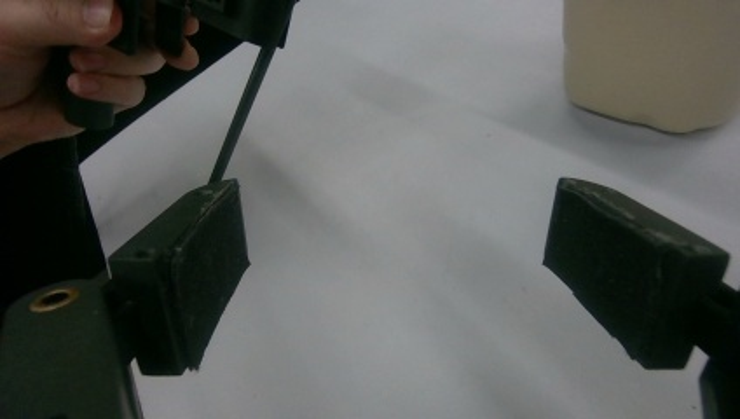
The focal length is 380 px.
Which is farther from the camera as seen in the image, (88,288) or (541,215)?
(541,215)

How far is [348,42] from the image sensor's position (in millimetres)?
378

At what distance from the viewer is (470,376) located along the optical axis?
0.160 m

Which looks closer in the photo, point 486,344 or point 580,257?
point 580,257

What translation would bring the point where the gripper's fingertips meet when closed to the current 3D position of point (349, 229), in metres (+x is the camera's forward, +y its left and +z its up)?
(0.121, 0.021, -0.006)

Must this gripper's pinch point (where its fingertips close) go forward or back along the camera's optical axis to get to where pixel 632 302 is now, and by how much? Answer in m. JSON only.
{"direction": "back", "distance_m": 0.050}

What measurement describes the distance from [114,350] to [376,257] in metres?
0.165

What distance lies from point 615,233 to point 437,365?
0.123m

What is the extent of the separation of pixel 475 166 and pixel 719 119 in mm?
115

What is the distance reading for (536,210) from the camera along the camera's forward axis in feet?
0.643

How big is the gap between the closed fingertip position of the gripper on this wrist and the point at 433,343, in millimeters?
85

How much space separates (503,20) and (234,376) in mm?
322

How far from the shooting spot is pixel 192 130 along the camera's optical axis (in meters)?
0.383

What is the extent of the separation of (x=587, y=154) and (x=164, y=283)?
21.1cm

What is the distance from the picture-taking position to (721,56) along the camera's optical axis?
6.01 inches

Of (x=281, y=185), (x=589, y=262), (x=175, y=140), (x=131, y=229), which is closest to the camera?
(x=589, y=262)

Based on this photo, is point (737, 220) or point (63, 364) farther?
point (737, 220)

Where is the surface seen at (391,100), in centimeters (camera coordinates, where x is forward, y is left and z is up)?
(29.7, -1.8, 8.5)

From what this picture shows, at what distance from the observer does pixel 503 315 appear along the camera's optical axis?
0.170 m

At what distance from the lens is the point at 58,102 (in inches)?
8.05

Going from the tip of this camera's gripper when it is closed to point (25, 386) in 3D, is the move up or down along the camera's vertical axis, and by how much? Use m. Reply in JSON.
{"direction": "down", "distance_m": 0.016}

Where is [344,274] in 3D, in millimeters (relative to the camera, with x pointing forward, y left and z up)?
(215, 14, -37)

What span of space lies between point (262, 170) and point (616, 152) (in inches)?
9.42

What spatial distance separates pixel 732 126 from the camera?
0.608 feet

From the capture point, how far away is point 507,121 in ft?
0.790

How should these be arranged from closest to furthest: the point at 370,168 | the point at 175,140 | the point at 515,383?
the point at 515,383
the point at 370,168
the point at 175,140

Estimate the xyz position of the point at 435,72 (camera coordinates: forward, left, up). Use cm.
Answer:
(29.9, -5.2, 10.8)
